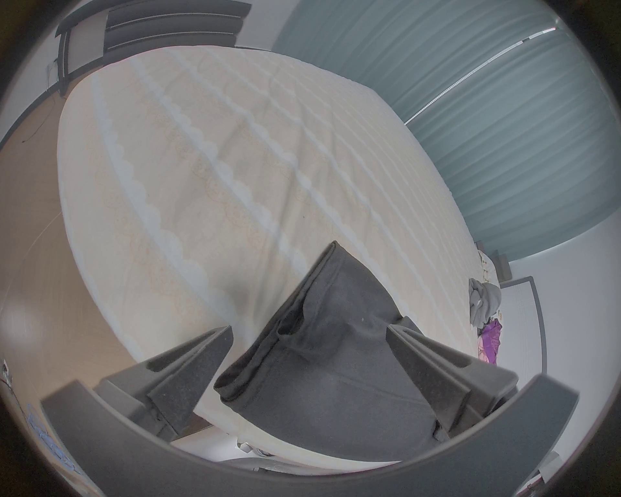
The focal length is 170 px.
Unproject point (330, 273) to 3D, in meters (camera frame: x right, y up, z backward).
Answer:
(0.020, -0.025, -0.163)

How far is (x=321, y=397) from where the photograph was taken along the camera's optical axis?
0.388 feet

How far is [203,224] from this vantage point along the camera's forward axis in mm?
120

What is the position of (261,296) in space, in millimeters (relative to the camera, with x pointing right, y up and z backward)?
(-38, -39, -129)

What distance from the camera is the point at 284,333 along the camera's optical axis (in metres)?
0.127

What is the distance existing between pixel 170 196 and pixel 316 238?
14.1 cm

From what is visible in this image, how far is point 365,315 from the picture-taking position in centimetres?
16.7

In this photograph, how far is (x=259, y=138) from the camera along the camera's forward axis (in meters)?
0.174

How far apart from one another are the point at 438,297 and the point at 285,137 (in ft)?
1.361

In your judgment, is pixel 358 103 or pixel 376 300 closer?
pixel 376 300

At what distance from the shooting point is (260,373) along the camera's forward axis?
0.106 metres

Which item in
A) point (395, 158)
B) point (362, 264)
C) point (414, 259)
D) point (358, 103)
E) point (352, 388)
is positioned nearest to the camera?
point (352, 388)

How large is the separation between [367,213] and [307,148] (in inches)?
5.02

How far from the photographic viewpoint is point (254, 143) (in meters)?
0.168

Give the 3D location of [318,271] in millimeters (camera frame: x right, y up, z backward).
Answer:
(9, -22, -159)

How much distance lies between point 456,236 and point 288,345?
0.796 m

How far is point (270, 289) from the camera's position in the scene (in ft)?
0.441

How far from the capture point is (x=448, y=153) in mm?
996

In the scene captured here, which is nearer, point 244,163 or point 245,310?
point 245,310

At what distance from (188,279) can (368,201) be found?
25.1 cm

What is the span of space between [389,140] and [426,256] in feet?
1.270

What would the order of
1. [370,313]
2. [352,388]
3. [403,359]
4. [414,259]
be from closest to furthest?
[403,359] → [352,388] → [370,313] → [414,259]
